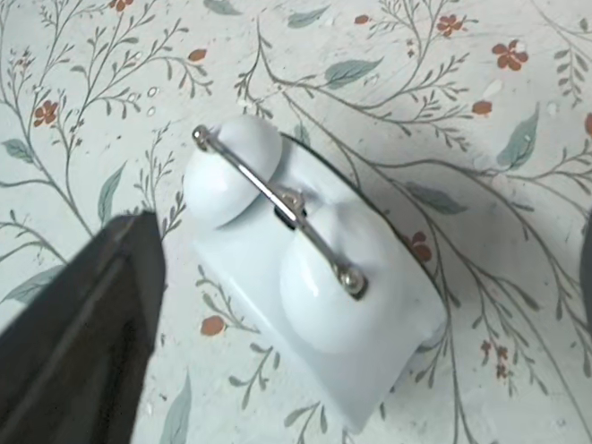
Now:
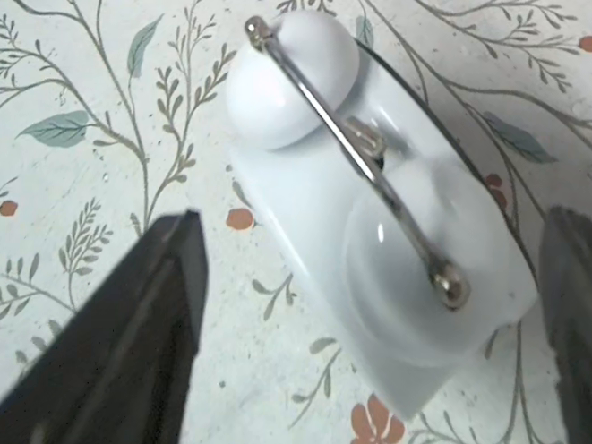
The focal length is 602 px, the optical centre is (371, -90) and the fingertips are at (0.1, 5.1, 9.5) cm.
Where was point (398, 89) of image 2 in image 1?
[324, 169]
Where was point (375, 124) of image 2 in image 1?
[297, 187]
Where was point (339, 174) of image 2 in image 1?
[274, 231]
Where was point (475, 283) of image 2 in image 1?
[372, 276]
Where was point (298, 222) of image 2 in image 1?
[245, 275]
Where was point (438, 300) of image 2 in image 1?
[350, 300]
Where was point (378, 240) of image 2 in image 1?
[306, 273]
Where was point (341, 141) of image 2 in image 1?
[273, 201]
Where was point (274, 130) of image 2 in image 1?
[220, 209]
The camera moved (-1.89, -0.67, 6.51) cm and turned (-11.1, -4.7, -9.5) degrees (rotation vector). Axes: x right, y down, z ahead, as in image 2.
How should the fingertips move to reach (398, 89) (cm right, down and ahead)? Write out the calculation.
Same point in image 1: (324, 169)
Lens distortion: small, but non-square pixels can throw off triangulation
Depth ≈ 14.9 cm
Right of the camera ≈ 0.7 cm
Down from the camera ≈ 4.1 cm
From the fingertips = (right, down, depth) − fingertips = (0.7, 4.1, 14.9) − (0.1, 5.1, 9.5) = (0.6, -1.0, 5.4) cm
Is that point where the fingertips would close? no
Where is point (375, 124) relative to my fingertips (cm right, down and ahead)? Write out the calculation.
Same point in image 1: (297, 187)
Lens distortion: small, but non-square pixels can throw off triangulation
Depth ≈ 14.4 cm
Right of the camera ≈ 0.1 cm
Down from the camera ≈ 4.8 cm
From the fingertips = (right, down, depth) − fingertips = (0.1, 4.8, 14.4) − (0.1, 5.1, 9.5) = (0.0, -0.3, 4.9) cm
Is that point where the fingertips would close? no
